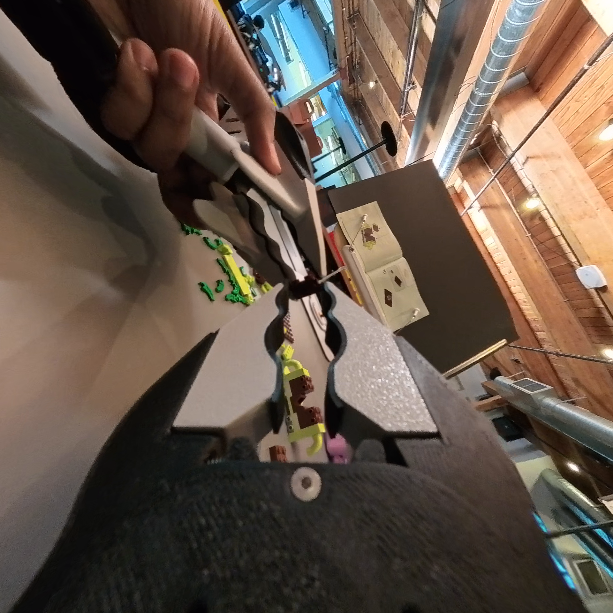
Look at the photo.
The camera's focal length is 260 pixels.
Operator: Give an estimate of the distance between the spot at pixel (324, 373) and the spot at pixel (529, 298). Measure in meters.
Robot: About 4.75 m apart.
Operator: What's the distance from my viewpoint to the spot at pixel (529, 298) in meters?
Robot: Its depth is about 3.86 m.
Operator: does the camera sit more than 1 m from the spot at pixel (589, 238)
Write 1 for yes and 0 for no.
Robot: 1
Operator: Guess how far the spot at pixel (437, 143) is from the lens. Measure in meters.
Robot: Looks like 3.69 m.
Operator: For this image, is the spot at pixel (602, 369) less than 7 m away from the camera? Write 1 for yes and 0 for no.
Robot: 1
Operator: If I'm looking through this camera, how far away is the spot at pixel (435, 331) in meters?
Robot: Its depth is about 0.55 m.
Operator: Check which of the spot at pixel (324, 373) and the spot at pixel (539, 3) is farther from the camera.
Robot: My answer is the spot at pixel (539, 3).
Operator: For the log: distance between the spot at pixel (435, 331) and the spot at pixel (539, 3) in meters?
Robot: About 2.81 m, straight-line.
